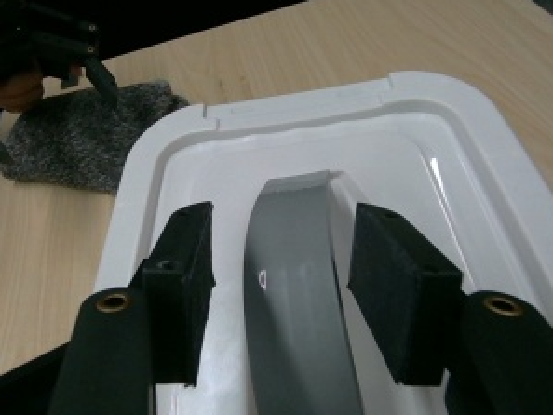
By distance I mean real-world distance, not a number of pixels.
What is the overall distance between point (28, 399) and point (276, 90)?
387 mm

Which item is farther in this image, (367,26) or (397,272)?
(367,26)

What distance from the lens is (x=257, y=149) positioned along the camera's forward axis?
206 millimetres

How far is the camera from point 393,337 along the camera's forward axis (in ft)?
0.268

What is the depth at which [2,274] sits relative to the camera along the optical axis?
32.2 cm

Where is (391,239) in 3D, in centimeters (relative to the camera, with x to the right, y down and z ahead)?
(2.3, 0.6, 8.5)

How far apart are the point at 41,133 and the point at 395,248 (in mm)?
386

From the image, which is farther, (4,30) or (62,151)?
(62,151)

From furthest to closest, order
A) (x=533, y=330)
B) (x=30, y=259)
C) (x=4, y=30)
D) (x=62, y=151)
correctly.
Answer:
(x=62, y=151), (x=30, y=259), (x=4, y=30), (x=533, y=330)

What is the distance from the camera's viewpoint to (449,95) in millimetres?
194

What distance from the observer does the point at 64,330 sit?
28.6cm

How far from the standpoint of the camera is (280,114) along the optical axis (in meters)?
0.205

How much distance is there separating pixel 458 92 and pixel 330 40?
0.957ft

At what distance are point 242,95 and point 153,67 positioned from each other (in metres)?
0.132

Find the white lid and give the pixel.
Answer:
[447, 138]

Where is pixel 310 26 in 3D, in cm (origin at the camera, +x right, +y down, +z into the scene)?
(3.8, -21.0, 47.3)

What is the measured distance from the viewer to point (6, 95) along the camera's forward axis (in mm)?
338

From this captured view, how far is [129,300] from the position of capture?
2.60 inches
